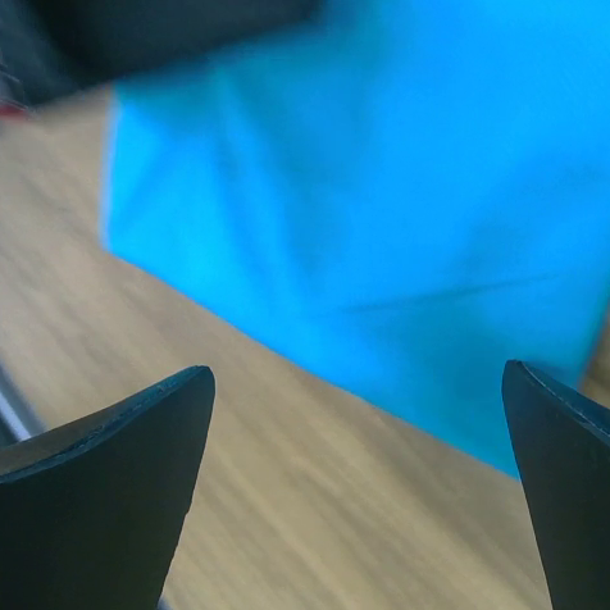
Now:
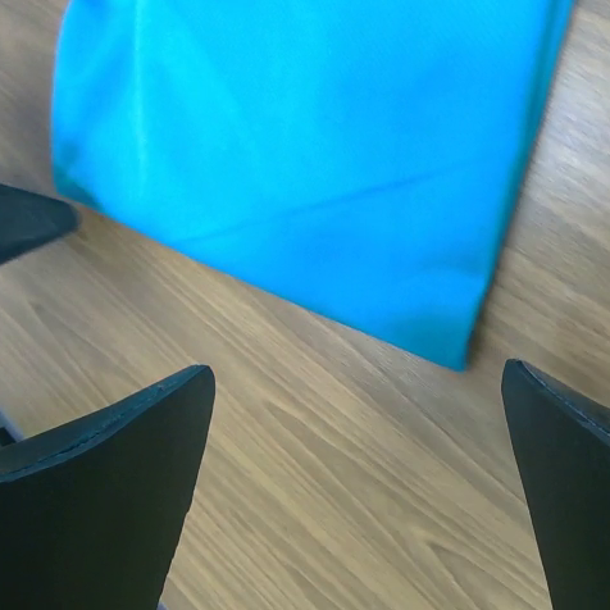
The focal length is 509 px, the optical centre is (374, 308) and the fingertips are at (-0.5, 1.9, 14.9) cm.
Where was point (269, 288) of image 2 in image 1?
[314, 369]
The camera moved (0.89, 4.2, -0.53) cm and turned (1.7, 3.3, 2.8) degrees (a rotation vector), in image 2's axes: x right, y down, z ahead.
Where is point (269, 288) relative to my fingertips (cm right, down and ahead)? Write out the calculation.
In image 1: (314, 369)
Lens distortion: small
With the camera's turn undone = (314, 369) rotated by (-1.7, -3.3, -2.8) degrees = (287, 389)
Shift in y = 389 - 288 = 101 px
Pixels from centre = 389 - 308 = 81 px
Depth = (focal length * move down - pixels from centre * move ahead) / shift = (509 * 4.2 - 81 * (-0.53)) / 101 = (2137.8 - (-42.93)) / 101 = 2180.73 / 101 = 21.6 cm
Right of the camera = (x - centre x) * depth / focal length = (269 - 374) * 21.6 / 509 = -4.5 cm
Down from the camera = (y - centre y) * depth / focal length = (288 - 308) * 21.6 / 509 = -0.8 cm
From the fingertips = (right, down, depth) - fingertips = (-4.5, -0.8, 21.6) - (-0.5, 1.9, 14.9) = (-4.0, -2.7, 6.7) cm
Would closing now pinch that exact spot? no
